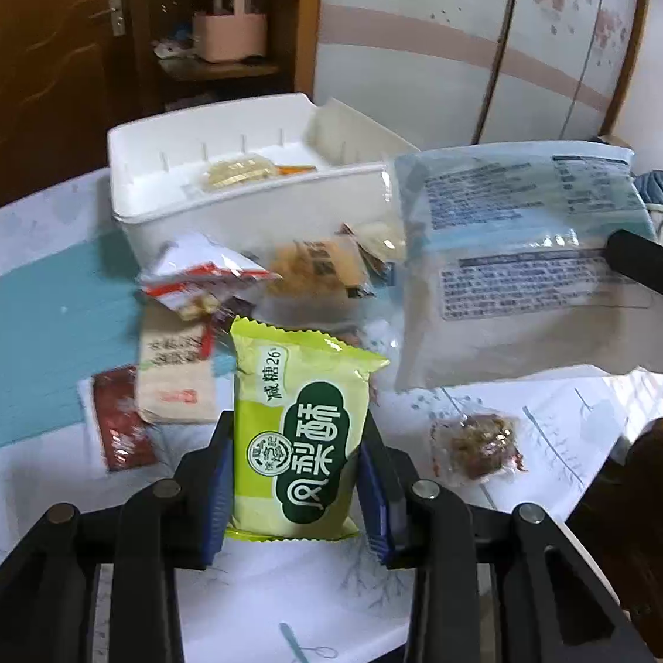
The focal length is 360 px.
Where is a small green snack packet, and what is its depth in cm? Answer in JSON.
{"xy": [298, 438], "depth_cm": 10.1}
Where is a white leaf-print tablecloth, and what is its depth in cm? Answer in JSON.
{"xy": [322, 608], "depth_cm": 17.2}
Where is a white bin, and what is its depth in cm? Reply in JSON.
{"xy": [246, 198], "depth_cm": 28.2}
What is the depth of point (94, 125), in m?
1.121
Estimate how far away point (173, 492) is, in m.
0.076
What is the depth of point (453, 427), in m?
0.248
